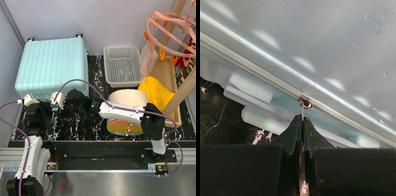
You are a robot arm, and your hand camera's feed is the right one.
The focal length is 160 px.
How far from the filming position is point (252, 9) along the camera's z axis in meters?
0.090

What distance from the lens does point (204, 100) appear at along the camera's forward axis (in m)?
0.222

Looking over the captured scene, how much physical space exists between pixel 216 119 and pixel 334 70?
18.2cm

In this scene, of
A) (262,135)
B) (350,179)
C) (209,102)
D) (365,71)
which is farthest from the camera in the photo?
(262,135)

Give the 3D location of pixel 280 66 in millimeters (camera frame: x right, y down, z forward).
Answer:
(-13, -24, 121)

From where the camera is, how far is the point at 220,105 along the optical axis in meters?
0.229

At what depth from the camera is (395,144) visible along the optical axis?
19.3 cm

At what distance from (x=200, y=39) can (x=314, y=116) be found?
0.407 ft

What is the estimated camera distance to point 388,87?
117 millimetres

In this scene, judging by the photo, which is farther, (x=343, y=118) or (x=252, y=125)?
(x=252, y=125)

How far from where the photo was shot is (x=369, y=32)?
0.086 metres

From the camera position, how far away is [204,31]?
108 millimetres

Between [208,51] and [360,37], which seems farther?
[208,51]

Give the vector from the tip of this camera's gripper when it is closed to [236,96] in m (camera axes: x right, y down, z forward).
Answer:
(-0.063, -0.022, 0.004)

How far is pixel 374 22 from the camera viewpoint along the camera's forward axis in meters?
0.081

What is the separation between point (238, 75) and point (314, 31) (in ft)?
0.269

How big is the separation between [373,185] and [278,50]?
0.100 metres

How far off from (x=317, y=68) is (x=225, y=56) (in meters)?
0.069

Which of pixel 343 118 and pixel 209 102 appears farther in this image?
pixel 209 102

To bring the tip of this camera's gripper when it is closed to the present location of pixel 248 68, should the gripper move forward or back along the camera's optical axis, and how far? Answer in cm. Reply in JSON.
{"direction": "back", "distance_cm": 2.2}

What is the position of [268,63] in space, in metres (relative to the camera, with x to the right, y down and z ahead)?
(-0.022, -0.026, 0.121)

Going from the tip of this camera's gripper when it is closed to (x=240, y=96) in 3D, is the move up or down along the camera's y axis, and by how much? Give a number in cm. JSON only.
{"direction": "up", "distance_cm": 2.2}

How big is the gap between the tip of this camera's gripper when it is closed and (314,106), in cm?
1.7

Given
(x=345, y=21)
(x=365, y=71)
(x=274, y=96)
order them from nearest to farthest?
(x=345, y=21) → (x=365, y=71) → (x=274, y=96)

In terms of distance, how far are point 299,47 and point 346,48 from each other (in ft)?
0.098

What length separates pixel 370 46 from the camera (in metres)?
0.092

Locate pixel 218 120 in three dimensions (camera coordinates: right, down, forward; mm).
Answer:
(-109, 31, 224)
